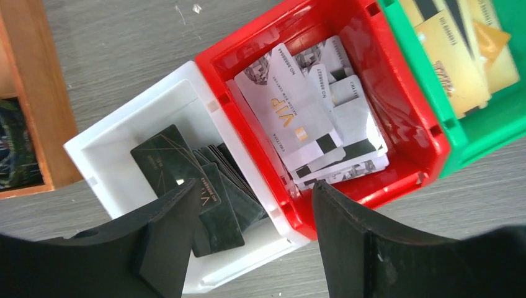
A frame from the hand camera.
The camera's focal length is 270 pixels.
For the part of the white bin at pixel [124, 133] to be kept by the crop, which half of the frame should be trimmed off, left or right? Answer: right
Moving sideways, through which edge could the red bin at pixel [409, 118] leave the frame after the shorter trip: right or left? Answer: right
